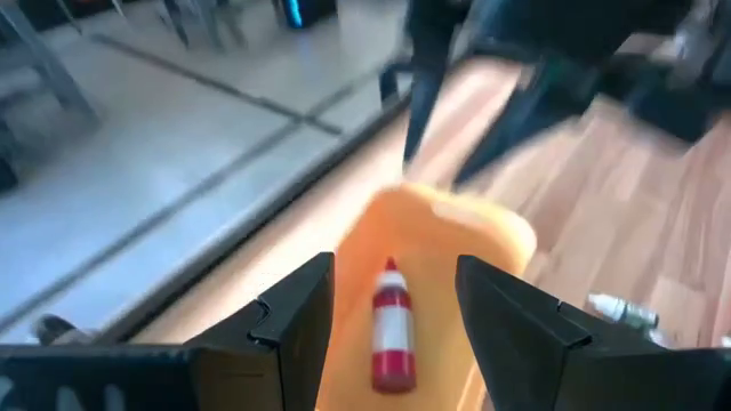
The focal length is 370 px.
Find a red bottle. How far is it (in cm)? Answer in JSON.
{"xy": [394, 360], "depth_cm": 27.5}
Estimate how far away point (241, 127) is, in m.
2.259
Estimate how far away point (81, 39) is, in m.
3.735
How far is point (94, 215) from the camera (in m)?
1.831
